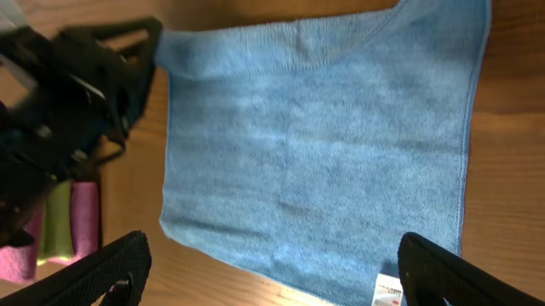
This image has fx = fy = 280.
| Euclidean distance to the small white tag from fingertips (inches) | 7.0 |
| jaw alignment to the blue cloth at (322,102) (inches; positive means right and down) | (+1.8, -0.3) |
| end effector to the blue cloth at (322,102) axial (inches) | 6.9 |
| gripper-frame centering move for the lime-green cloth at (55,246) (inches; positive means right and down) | (-10.9, +7.3) |
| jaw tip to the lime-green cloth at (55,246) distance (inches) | 15.2 |
